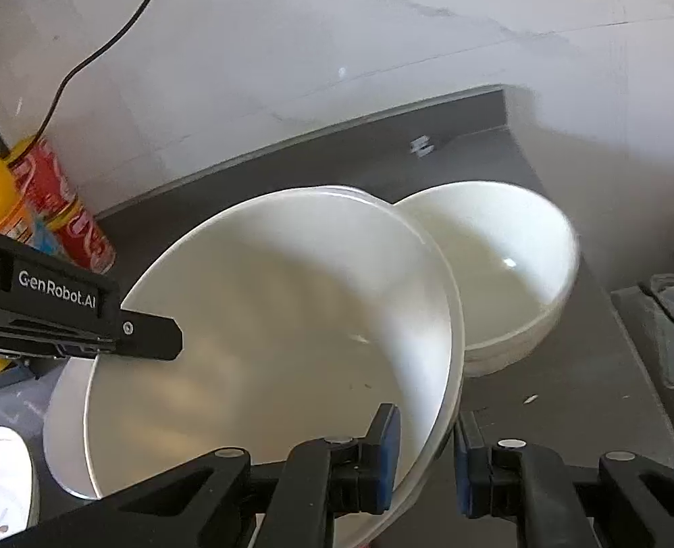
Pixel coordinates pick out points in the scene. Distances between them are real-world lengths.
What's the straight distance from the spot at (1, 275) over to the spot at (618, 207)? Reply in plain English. The spot at (1, 275) and the spot at (618, 207) sit about 72.6 centimeters from each other.
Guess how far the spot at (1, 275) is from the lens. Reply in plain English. The range from the camera to the spot at (1, 275) is 10.6 centimeters.
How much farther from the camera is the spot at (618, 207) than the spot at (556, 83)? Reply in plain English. Along the optical axis, the spot at (618, 207) is offset behind the spot at (556, 83) by 12.2 centimeters.
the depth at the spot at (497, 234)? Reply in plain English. The distance from the camera to the spot at (497, 234) is 35.4 centimeters.
